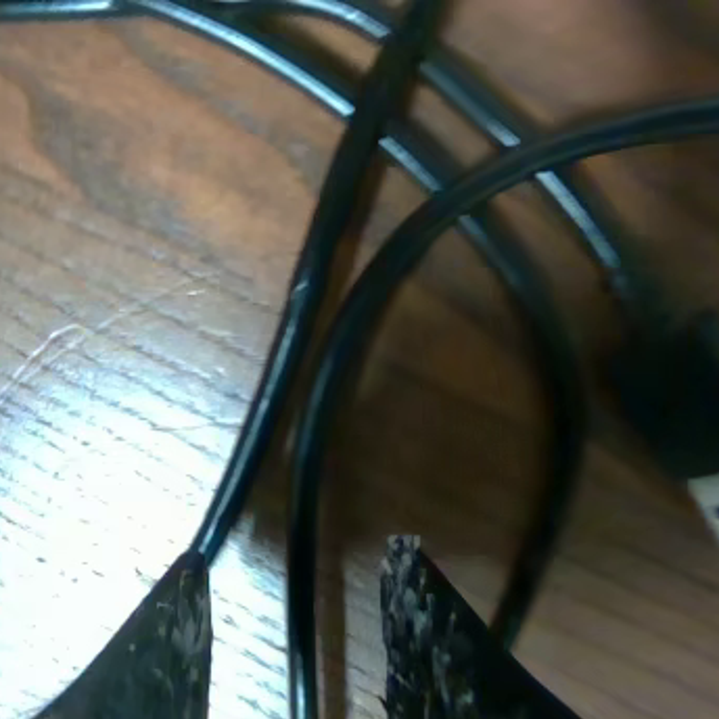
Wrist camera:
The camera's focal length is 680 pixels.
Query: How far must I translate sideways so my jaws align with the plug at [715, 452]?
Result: 63 mm right
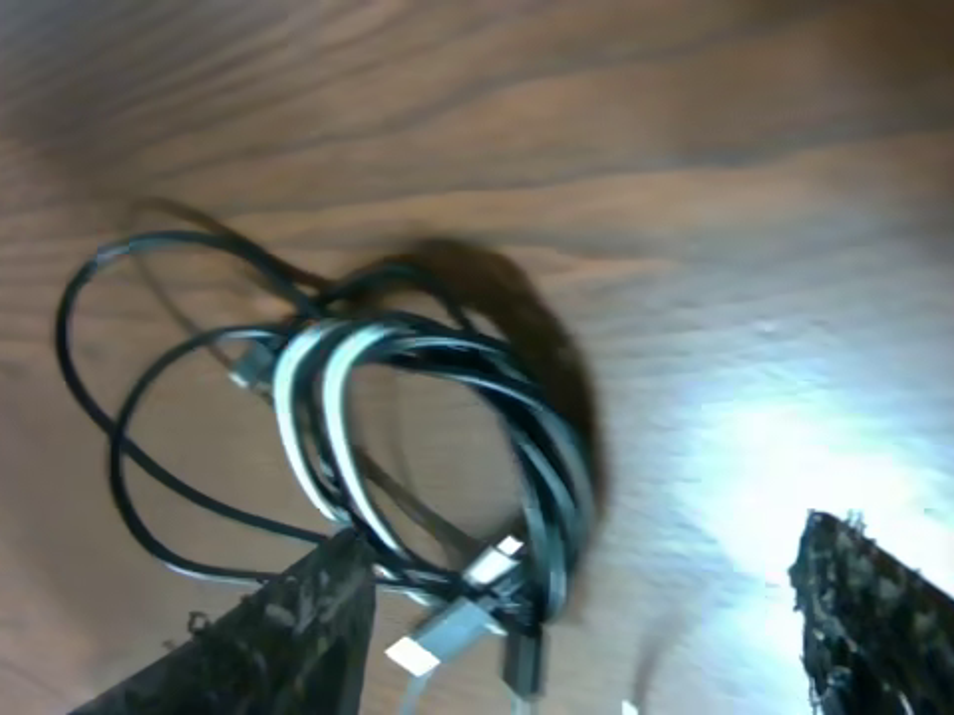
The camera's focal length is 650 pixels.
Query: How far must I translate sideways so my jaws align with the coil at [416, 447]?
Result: 52 mm left
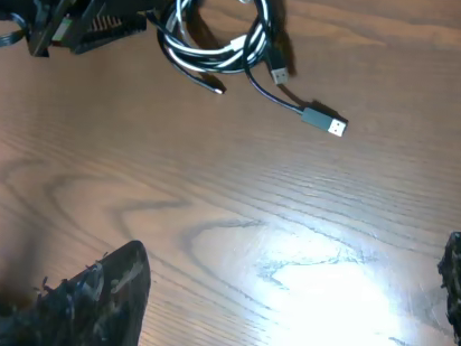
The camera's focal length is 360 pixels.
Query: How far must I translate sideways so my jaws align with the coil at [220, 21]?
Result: 68 mm left
